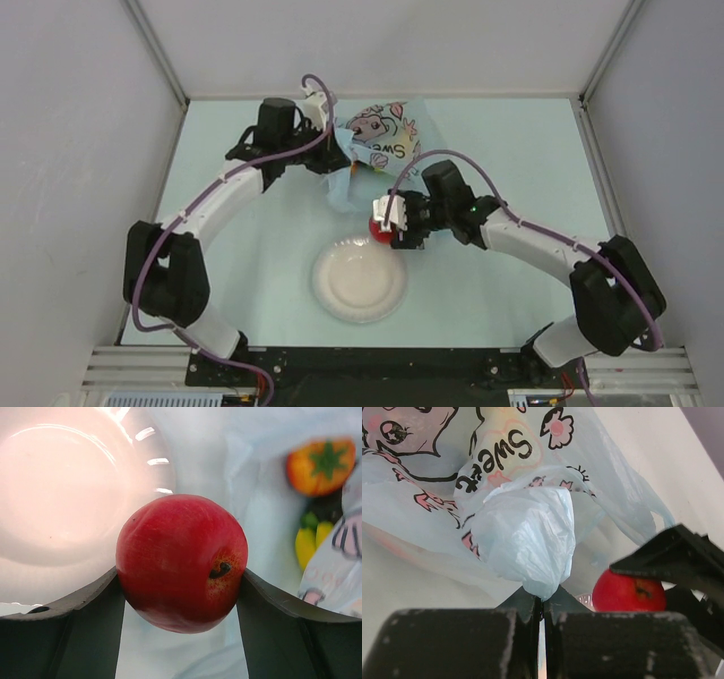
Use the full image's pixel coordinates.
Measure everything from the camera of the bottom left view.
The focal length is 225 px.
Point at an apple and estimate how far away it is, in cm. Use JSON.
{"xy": [181, 563], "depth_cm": 9.8}
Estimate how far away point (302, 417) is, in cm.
33.0
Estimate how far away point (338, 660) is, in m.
0.049
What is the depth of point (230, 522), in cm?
11.6
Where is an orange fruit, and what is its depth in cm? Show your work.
Location: (320, 466)
Opposite edges: (319, 441), (324, 495)
Span in the image = √((324 − 319)² + (495 − 441)²) = 54 px
True span ≈ 6.8 cm
Depth = focal length × true span / span in the image = 225 × 6.8 / 54 = 28.3 cm
